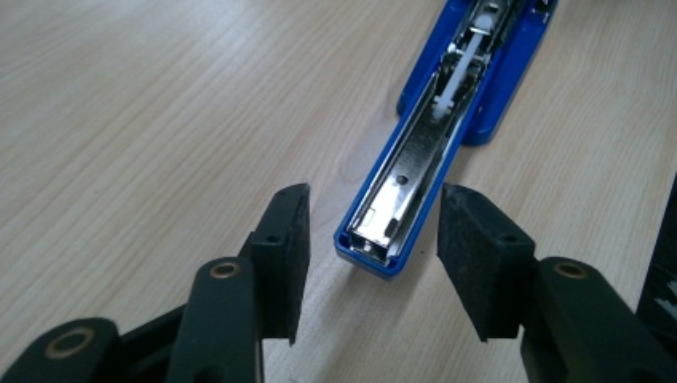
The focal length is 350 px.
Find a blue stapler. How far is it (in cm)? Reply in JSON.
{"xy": [487, 34], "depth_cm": 16.1}
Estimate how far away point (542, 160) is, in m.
0.165
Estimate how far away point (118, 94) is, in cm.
20.0
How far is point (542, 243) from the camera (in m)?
0.149
